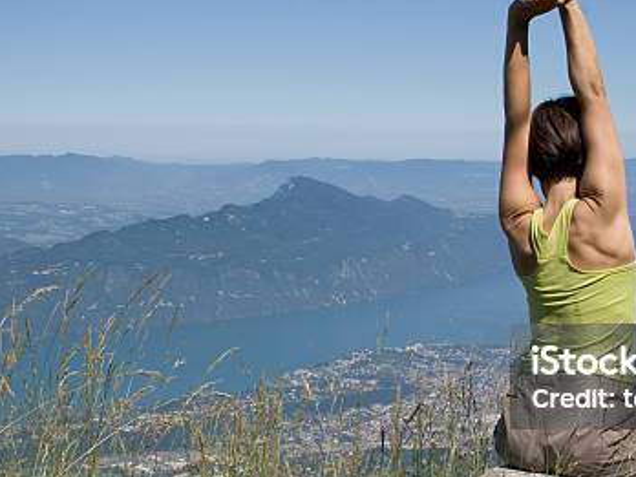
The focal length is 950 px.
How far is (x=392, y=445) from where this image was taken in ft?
11.0

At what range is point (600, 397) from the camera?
3.40 meters

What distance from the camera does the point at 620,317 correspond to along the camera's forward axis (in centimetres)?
334

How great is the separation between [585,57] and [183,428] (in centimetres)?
204

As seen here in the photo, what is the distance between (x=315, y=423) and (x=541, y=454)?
1095 millimetres

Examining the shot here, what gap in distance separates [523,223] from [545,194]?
14cm

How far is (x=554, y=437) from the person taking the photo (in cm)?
338

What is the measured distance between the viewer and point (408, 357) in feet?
16.1

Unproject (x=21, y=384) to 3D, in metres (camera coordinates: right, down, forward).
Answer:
(-1.13, 0.56, 3.76)

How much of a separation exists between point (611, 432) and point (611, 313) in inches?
16.7

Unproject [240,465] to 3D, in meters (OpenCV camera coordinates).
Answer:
(-0.29, 0.85, 3.60)

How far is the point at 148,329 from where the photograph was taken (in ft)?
13.5

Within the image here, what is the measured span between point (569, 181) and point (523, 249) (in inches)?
11.8

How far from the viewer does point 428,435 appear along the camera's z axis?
3548 mm

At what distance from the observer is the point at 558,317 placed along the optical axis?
3.41 meters

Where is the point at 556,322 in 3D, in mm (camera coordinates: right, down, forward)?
(872, 308, 3424)

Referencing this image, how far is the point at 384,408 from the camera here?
3.93 metres

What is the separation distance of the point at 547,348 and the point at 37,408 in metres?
1.88
